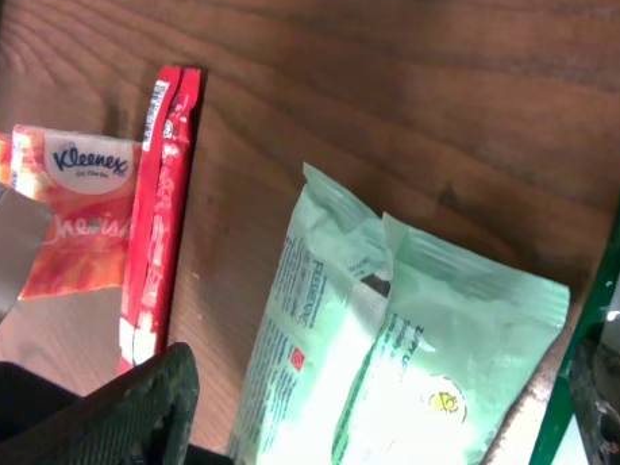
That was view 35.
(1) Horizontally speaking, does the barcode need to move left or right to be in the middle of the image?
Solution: right
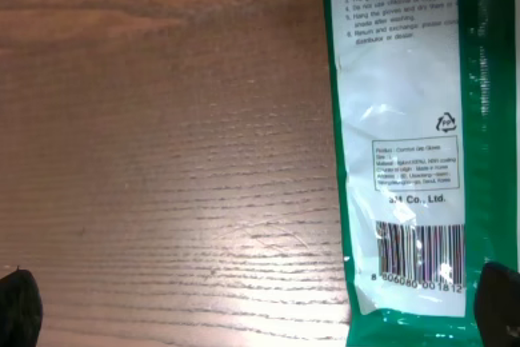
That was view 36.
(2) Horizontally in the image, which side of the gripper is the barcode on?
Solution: right
